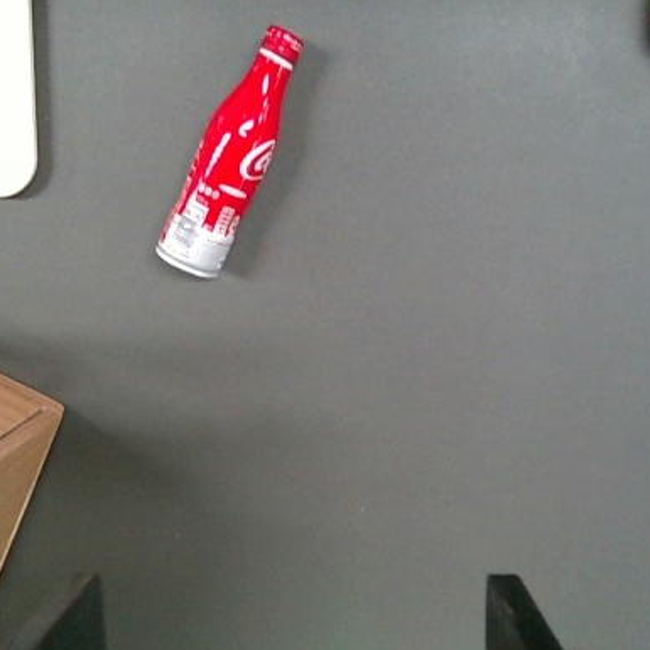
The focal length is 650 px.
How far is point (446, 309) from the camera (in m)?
0.533
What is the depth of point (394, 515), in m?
0.589
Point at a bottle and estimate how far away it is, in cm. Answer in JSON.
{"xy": [237, 147], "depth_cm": 46.6}
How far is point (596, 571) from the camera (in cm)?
59.4
